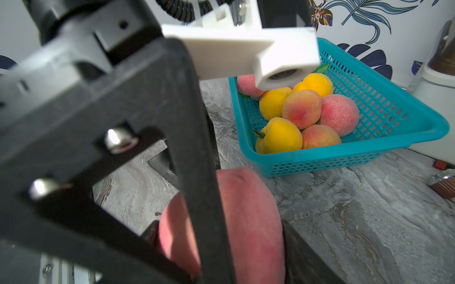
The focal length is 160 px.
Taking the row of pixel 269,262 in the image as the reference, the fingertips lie above it.
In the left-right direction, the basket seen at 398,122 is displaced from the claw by 27.2 cm to the right.
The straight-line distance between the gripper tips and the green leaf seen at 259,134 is 22.8 cm.
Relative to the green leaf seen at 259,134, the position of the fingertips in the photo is lower.
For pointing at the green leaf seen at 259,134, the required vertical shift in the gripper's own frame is down.
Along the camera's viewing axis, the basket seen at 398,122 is 24.3 cm out.
